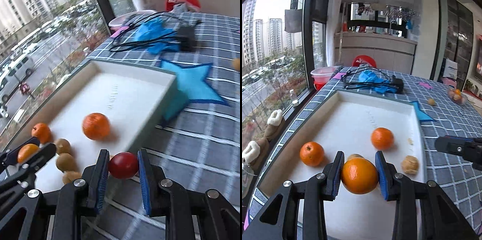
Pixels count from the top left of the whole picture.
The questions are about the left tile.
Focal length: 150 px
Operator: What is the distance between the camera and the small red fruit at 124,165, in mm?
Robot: Roughly 111 mm.
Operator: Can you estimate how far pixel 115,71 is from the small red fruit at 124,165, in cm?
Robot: About 22.9 cm, straight-line.
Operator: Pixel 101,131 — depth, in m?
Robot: About 0.200 m.
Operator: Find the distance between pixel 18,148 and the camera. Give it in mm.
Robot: About 163 mm.
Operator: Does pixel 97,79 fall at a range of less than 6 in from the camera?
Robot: No
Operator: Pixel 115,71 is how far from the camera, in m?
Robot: 0.299 m, roughly.
